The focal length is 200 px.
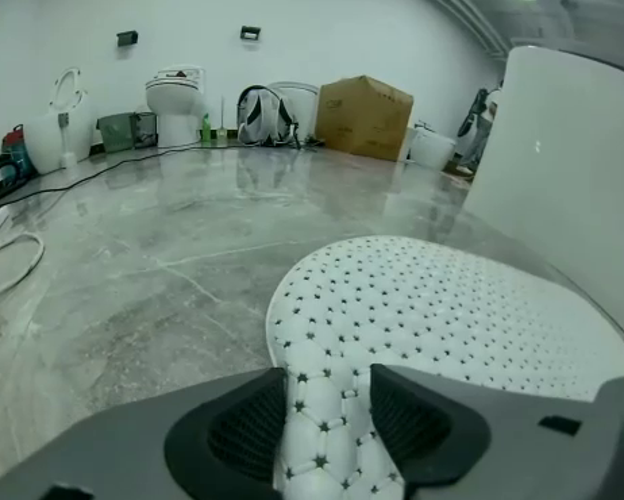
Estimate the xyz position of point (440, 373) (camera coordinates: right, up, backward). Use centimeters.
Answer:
(9.2, -8.8, -11.3)

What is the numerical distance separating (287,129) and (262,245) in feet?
4.392

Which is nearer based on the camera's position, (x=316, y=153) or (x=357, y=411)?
(x=357, y=411)

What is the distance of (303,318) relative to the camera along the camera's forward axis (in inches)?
5.54

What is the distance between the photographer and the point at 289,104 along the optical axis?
1281 millimetres

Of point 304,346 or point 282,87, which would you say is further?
point 282,87

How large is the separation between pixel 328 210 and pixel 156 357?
12.18 inches

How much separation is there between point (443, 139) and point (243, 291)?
10.460 ft

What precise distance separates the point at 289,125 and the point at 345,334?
1472 mm

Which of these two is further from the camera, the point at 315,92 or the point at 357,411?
the point at 315,92

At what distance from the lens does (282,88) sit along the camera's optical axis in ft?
4.144

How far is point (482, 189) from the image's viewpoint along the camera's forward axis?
0.504 metres

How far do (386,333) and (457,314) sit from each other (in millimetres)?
83

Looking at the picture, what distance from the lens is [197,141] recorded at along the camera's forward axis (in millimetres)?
1499

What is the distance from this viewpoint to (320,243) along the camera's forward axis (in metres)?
0.242

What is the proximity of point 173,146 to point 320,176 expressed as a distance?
4.066ft

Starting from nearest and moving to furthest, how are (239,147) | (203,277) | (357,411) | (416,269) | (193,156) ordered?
(357,411) < (203,277) < (416,269) < (193,156) < (239,147)

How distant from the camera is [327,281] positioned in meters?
0.178

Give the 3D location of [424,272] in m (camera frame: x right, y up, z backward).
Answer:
(0.128, -0.024, -0.210)

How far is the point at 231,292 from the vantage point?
0.519ft

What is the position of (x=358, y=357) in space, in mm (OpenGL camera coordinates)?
(29, -69, -117)

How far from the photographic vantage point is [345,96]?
5.216 feet

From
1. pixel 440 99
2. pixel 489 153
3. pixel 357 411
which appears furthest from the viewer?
pixel 440 99
